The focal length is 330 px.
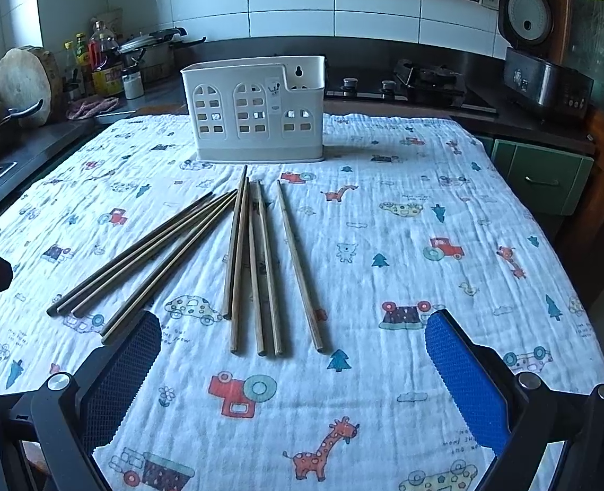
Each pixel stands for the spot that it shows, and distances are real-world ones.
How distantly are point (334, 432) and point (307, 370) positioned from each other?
49 millimetres

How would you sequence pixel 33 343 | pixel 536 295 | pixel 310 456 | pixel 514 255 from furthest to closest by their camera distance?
1. pixel 514 255
2. pixel 536 295
3. pixel 33 343
4. pixel 310 456

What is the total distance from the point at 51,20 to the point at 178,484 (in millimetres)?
1340

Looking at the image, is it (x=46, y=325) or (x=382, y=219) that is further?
(x=382, y=219)

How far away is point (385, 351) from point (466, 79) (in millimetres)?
1218

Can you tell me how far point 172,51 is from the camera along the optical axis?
100.7cm

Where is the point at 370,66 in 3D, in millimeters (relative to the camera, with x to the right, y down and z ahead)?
(264, -666, 1077)

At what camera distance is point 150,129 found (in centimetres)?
59.1

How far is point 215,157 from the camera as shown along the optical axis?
17.95 inches

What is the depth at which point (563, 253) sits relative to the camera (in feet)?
2.829

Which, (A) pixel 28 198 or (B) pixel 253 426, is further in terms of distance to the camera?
(A) pixel 28 198

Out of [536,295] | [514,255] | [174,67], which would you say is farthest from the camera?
[174,67]

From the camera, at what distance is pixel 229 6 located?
0.982 m

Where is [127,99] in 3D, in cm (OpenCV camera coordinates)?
(-56.5, -46.3, 87.0)

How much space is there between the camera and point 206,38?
1.076 meters

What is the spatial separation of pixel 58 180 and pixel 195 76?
0.307 meters

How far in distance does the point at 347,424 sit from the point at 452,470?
0.078m

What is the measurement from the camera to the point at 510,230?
12.83 inches

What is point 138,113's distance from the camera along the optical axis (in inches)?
27.51

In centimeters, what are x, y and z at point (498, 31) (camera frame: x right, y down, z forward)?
(79.0, -82.2, 90.6)

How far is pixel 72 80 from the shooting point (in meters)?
0.775

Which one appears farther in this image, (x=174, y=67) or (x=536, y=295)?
(x=174, y=67)

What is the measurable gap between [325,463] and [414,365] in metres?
0.093
